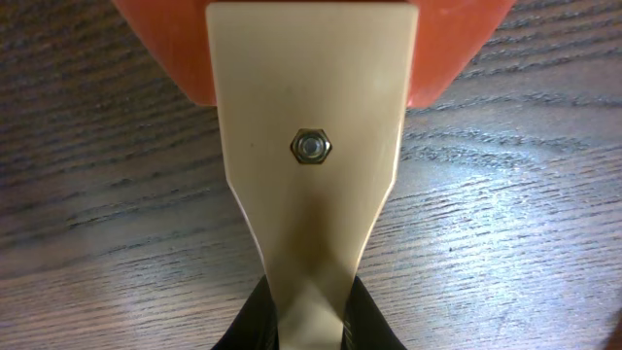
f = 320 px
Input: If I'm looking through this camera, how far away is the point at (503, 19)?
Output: 6.5 centimetres.
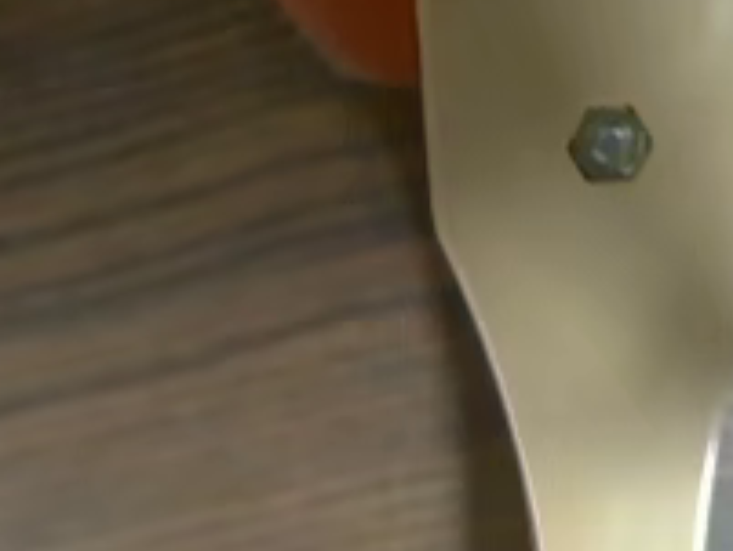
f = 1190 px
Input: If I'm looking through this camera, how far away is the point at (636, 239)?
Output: 11.3 centimetres.
